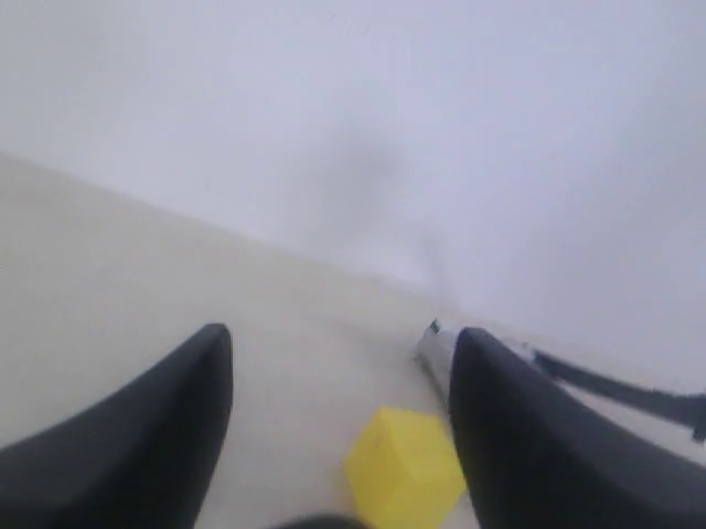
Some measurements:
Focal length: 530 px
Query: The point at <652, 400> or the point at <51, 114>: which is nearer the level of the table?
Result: The point at <51, 114> is lower.
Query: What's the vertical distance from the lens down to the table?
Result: The camera is at 12.1 inches.
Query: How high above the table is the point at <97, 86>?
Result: It's 4.7 inches up.
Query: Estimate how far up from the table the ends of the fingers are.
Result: I'd estimate 9.5 inches.
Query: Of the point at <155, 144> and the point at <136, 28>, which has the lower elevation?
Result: The point at <155, 144> is lower.
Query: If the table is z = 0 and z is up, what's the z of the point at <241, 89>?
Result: It's 7.1 inches up.
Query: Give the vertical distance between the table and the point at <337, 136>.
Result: Its height is 6.9 inches.
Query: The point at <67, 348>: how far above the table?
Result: Its height is 0.0 inches.
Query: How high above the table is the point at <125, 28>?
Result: It's 7.4 inches up.
